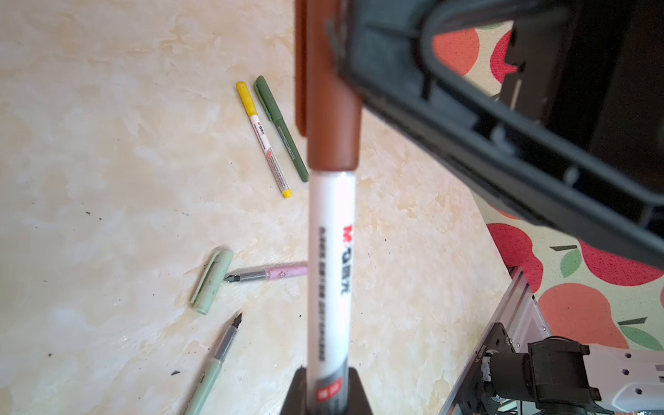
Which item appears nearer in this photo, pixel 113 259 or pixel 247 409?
pixel 113 259

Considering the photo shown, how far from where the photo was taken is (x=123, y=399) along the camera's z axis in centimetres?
19.8

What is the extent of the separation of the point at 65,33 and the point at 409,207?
0.466m

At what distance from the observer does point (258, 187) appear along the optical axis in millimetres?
323

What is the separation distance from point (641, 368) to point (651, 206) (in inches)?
17.20

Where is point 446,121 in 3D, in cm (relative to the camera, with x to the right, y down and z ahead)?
(2.1, -1.5, 5.3)

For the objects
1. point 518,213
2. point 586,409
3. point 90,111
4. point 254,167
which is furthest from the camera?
point 586,409

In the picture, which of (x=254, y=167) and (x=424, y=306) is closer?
(x=254, y=167)

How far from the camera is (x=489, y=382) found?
0.448m

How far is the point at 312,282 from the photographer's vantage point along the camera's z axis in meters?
0.063

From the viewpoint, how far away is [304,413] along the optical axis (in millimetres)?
71

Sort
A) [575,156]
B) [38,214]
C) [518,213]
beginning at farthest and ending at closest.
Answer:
[38,214]
[518,213]
[575,156]

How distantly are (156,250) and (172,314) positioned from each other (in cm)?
5.3

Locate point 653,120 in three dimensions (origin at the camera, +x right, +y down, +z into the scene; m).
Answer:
(0.063, -0.016, 0.058)

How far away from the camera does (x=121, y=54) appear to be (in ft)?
0.909

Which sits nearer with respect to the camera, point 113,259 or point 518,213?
point 518,213

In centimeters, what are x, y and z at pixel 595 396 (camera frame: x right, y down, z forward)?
(31.6, 21.3, 34.6)

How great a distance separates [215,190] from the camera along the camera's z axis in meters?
0.292

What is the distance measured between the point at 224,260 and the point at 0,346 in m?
0.147

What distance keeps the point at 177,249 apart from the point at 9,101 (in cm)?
16.0

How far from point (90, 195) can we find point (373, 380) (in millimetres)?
335

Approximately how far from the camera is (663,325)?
558 millimetres

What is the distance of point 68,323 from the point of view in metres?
0.194
